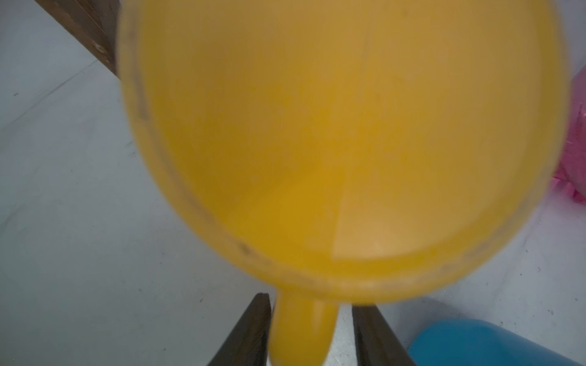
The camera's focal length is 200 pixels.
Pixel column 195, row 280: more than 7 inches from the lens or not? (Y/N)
N
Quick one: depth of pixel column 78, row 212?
~5.1 inches
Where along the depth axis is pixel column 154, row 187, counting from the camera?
~5.4 inches
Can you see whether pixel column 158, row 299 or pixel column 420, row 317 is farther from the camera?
pixel column 420, row 317
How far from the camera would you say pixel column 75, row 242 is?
~5.0 inches
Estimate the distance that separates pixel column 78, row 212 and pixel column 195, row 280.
~3.3 inches
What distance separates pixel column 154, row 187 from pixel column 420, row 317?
~8.0 inches
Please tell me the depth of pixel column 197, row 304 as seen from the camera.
~5.1 inches
